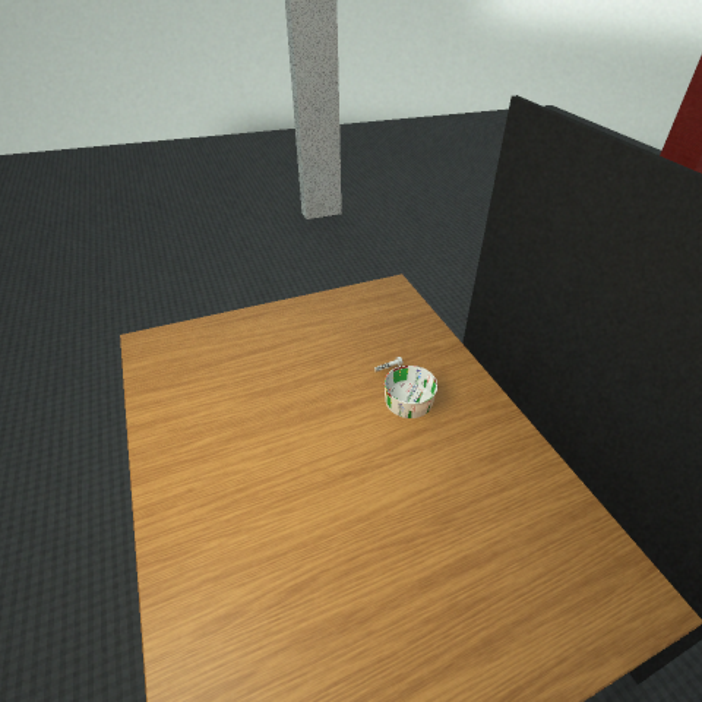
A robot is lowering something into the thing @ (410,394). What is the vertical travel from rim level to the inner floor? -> 5.0 centimetres
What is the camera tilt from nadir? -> 48 deg
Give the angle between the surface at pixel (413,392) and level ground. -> 1 deg
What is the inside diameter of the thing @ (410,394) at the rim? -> 11.4 centimetres
